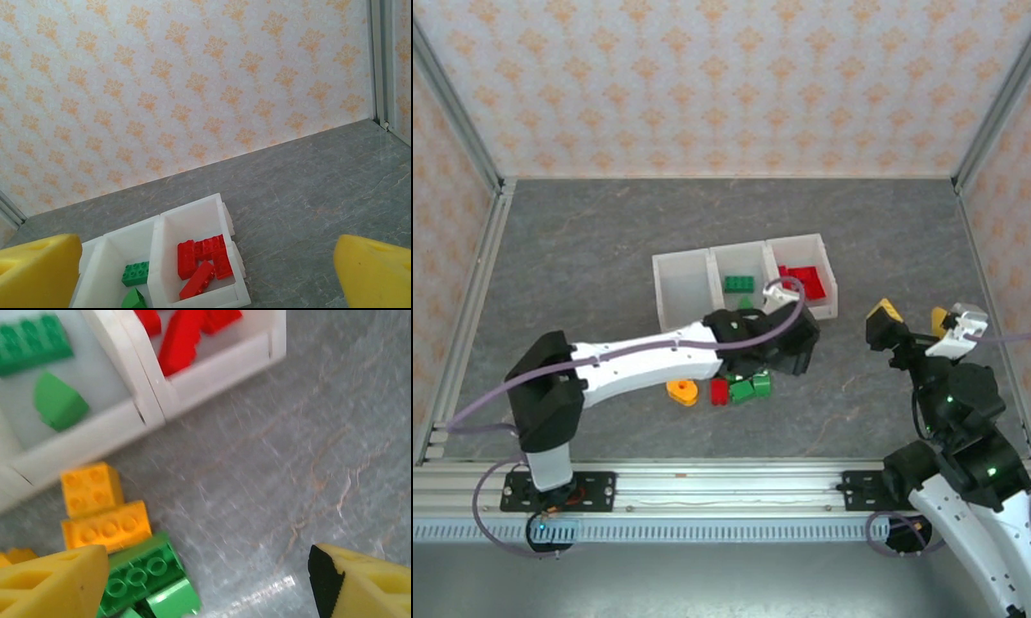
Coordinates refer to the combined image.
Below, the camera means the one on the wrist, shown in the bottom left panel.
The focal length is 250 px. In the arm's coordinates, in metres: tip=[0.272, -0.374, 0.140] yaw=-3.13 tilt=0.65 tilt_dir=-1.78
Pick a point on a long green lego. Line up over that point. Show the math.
Long green lego: pixel (137, 573)
Where the gripper would land: (183, 532)
Offset right in the image ≈ -0.035 m
Offset up in the image ≈ -0.027 m
Image right, in the arm's axes = (cos(yaw), sin(yaw)) = (cos(-3.13), sin(-3.13)) = (-1.000, -0.012)
Image up, in the arm's axes = (-sin(yaw), cos(yaw)) = (0.012, -1.000)
Move = offset right * image right + offset up * image up = -0.035 * (-1.000, -0.012) + (-0.027) * (0.012, -1.000) = (0.035, 0.027) m
Goal = tip + move = (0.272, -0.374) + (0.035, 0.027) = (0.307, -0.347) m
Length of the move = sqrt(0.035^2 + 0.027^2) = 0.044 m
Already lined up (within 0.02 m)? 0.044 >= 0.02, so no
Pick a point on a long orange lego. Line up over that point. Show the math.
Long orange lego: pixel (106, 528)
Where the gripper would land: (183, 532)
Offset right in the image ≈ -0.062 m
Offset up in the image ≈ 0.005 m
Image right, in the arm's axes = (cos(yaw), sin(yaw)) = (cos(-3.13), sin(-3.13)) = (-1.000, -0.012)
Image up, in the arm's axes = (-sin(yaw), cos(yaw)) = (0.012, -1.000)
Move = offset right * image right + offset up * image up = -0.062 * (-1.000, -0.012) + 0.005 * (0.012, -1.000) = (0.062, -0.004) m
Goal = tip + move = (0.272, -0.374) + (0.062, -0.004) = (0.334, -0.378) m
Length of the move = sqrt(0.062^2 + (-0.004)^2) = 0.062 m
Already lined up (within 0.02 m)? 0.062 >= 0.02, so no
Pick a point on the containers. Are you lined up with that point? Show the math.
Containers: pixel (212, 370)
Where the gripper would land: (183, 532)
Offset right in the image ≈ 0.018 m
Offset up in the image ≈ 0.127 m
Image right, in the arm's axes = (cos(yaw), sin(yaw)) = (cos(-3.13), sin(-3.13)) = (-1.000, -0.012)
Image up, in the arm's axes = (-sin(yaw), cos(yaw)) = (0.012, -1.000)
Move = offset right * image right + offset up * image up = 0.018 * (-1.000, -0.012) + 0.127 * (0.012, -1.000) = (-0.016, -0.127) m
Goal = tip + move = (0.272, -0.374) + (-0.016, -0.127) = (0.256, -0.501) m
Length of the move = sqrt((-0.016)^2 + (-0.127)^2) = 0.128 m
Lined up (within 0.02 m)? 0.128 >= 0.02, so no
